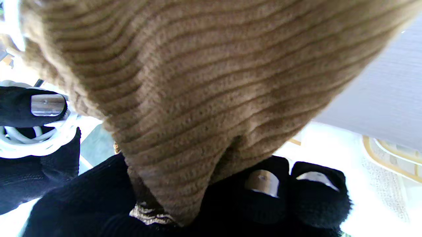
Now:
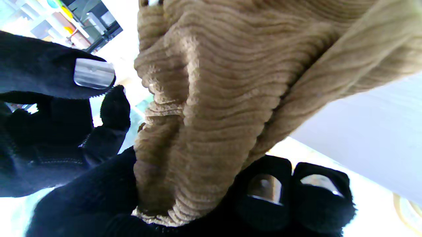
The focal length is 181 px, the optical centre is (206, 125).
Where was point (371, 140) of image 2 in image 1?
hidden
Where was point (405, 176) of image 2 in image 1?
[368, 117]
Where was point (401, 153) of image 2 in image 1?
[359, 96]
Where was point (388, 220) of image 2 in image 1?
[362, 158]
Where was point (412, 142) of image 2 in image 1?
[364, 83]
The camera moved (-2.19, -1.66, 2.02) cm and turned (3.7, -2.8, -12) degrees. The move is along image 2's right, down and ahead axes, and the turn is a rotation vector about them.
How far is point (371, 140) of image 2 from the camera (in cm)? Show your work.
Match in image 1: hidden, so can't triangulate
Depth by eye ≈ 29.4 cm
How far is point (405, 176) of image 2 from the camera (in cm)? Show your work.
Match in image 1: (368, 117)
Lens distortion: too large to triangulate
Depth by eye ≈ 30.0 cm
